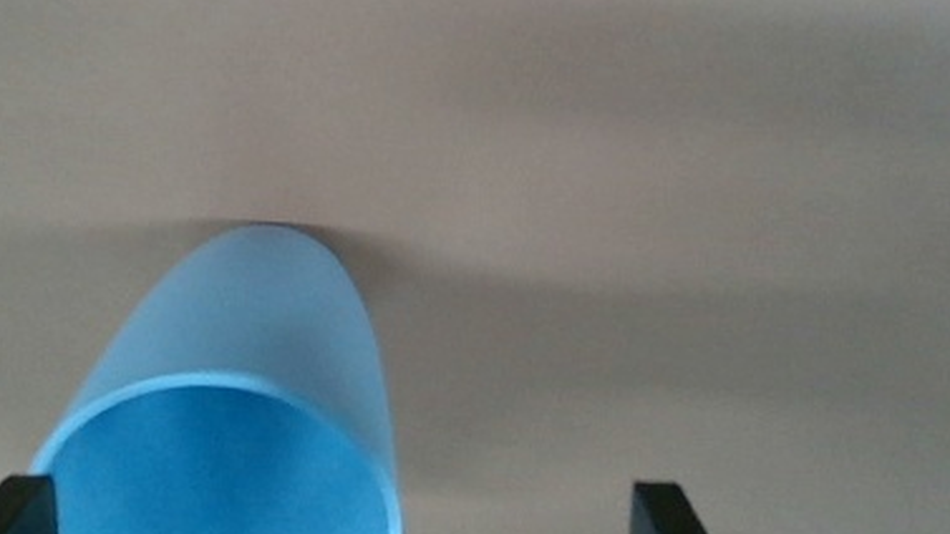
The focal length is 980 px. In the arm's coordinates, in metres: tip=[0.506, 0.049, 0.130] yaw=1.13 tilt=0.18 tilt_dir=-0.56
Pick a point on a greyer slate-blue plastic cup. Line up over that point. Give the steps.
Greyer slate-blue plastic cup: pixel (217, 459)
Going straight down, the gripper lands at: (385, 218)
Error right in the picture: about -0.046 m
Error up in the picture: about -0.054 m
Picture right, in the arm's axes = (cos(yaw), sin(yaw)) = (cos(1.13), sin(1.13)) = (0.427, 0.904)
Picture up, in the arm's axes = (-sin(yaw), cos(yaw)) = (-0.904, 0.427)
Move = error right * picture right + error up * picture up = -0.046 * (0.427, 0.904) + (-0.054) * (-0.904, 0.427) = (0.029, -0.065) m
Goal = tip + move = (0.506, 0.049) + (0.029, -0.065) = (0.535, -0.016) m
Length of the move = sqrt(0.029^2 + (-0.065)^2) = 0.071 m
Lined up before the move (within 0.02 m)? 0.071 >= 0.02, so no
